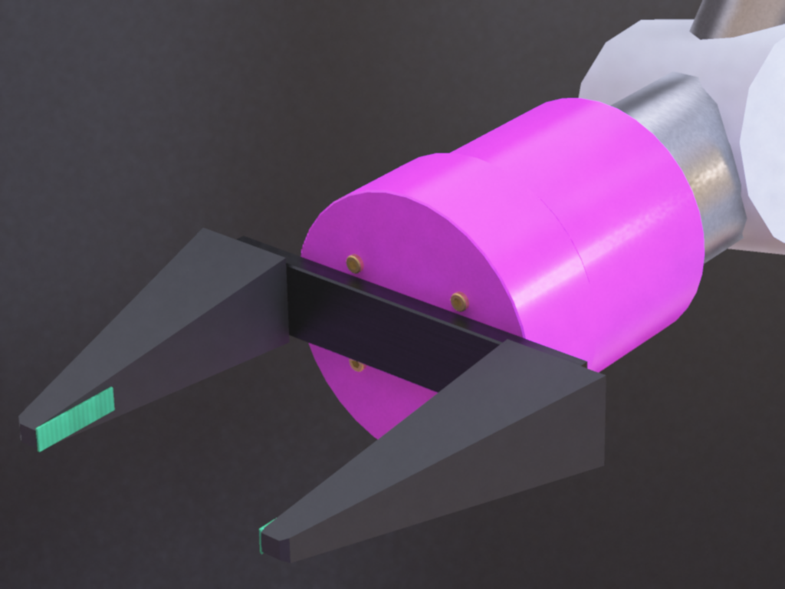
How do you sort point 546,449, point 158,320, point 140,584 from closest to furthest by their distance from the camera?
point 546,449
point 158,320
point 140,584

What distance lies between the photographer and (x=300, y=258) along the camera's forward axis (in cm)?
66.5

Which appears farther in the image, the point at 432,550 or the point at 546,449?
the point at 432,550

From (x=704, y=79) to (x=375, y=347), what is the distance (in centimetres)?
13.8

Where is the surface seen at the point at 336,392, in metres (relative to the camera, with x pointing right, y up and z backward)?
(-0.015, -0.026, -0.678)

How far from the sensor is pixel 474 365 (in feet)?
2.010

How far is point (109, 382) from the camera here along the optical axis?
2.041 ft

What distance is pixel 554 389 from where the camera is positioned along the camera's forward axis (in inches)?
23.68

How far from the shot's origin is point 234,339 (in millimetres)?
655

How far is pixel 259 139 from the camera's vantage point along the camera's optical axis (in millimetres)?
925

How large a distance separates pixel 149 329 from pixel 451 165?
8.7cm

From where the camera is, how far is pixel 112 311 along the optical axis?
89.8cm

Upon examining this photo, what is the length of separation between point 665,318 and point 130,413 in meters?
0.276

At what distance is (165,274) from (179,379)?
1.27 inches

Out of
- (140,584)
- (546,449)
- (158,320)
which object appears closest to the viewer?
(546,449)

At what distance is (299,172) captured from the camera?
93.5 centimetres

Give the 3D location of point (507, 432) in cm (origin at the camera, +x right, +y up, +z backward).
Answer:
(2.6, -3.2, -59.1)

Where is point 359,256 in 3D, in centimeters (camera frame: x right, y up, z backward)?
(-0.8, 1.0, -65.3)

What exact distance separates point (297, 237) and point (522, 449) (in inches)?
13.84

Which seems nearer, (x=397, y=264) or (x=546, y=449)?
(x=546, y=449)

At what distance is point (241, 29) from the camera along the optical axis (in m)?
0.917

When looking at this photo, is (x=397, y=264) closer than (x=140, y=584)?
Yes

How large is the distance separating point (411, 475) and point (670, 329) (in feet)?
1.553
